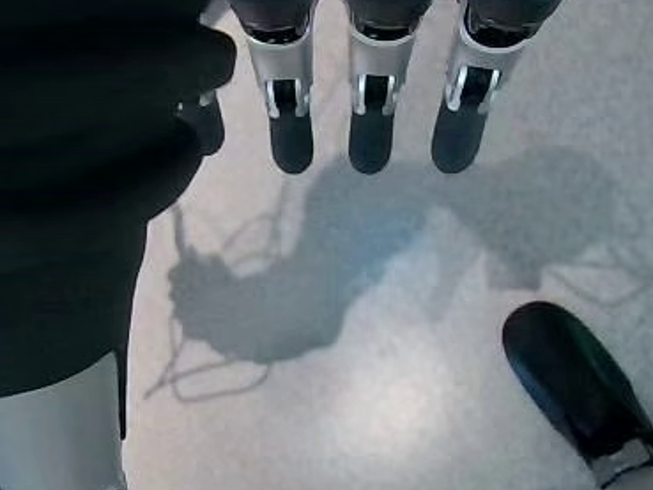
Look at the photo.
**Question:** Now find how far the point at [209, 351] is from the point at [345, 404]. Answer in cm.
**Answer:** 15.8 cm

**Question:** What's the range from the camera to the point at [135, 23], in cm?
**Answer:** 6.2 cm

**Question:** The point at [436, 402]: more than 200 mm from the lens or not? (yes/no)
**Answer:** yes

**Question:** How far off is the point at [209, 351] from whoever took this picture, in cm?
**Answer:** 58.8 cm

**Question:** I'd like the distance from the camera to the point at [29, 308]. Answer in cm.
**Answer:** 7.2 cm

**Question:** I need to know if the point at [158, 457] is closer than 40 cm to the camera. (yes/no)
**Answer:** no

